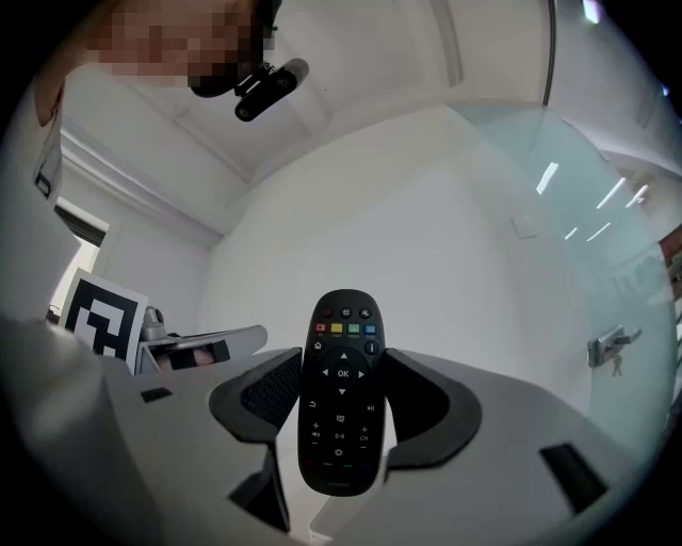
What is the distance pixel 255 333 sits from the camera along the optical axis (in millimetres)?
161

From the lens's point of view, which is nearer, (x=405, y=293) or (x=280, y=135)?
(x=405, y=293)

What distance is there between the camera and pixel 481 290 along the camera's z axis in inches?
16.07

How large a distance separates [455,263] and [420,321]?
0.223 m

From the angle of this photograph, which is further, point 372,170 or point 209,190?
point 209,190

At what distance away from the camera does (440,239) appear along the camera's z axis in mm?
513

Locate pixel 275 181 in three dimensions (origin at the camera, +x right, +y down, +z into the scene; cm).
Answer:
(-57.1, -76.6, 120.6)

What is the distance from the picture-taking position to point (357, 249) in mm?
649

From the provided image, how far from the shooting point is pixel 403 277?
53.5 centimetres

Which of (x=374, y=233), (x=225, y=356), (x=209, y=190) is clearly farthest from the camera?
(x=209, y=190)

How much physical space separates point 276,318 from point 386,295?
1.704 feet

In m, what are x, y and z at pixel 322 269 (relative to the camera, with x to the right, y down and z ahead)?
(-0.088, -0.012, 0.692)

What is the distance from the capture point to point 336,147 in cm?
99.3

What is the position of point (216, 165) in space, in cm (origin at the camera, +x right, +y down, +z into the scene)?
(-157.3, -132.8, 148.9)

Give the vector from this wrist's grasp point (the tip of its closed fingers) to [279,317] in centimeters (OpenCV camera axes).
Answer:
(-29.0, 16.1, 61.0)

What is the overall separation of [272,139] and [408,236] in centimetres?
220.3

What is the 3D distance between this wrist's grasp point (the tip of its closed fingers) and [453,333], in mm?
475

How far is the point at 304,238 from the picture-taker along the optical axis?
80.4 cm

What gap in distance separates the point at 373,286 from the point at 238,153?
2.468 m

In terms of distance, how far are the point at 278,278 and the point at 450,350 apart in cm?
78.7

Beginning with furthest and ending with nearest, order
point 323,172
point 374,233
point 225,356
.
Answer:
1. point 323,172
2. point 374,233
3. point 225,356

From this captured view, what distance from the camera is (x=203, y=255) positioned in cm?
135.3

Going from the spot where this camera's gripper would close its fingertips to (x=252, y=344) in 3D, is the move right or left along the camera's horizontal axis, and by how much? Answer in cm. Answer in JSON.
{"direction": "left", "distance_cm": 9.0}

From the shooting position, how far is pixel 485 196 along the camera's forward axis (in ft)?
1.547

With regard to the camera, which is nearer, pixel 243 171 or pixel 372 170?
pixel 372 170

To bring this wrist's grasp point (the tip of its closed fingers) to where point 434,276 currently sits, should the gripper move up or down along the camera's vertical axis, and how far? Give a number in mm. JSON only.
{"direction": "up", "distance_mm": 37}

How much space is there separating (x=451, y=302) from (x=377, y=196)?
53.4 centimetres
